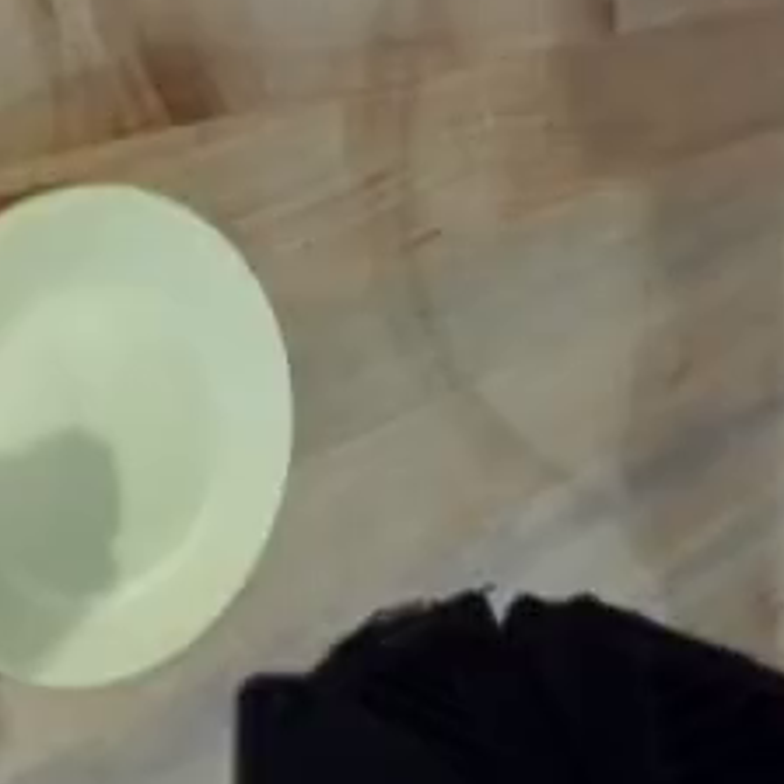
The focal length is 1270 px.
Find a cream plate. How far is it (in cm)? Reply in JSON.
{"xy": [82, 397], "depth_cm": 29.4}
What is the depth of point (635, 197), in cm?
42.2
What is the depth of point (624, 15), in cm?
40.0
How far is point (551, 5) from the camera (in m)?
0.377
